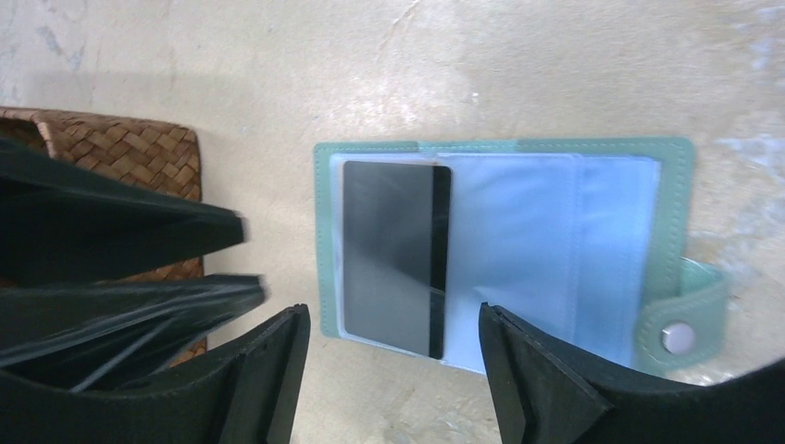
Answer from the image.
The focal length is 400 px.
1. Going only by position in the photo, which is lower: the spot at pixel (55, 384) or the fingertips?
The spot at pixel (55, 384).
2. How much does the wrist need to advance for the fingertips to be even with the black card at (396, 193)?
2.2 inches.
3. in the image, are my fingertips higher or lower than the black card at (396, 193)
Lower.
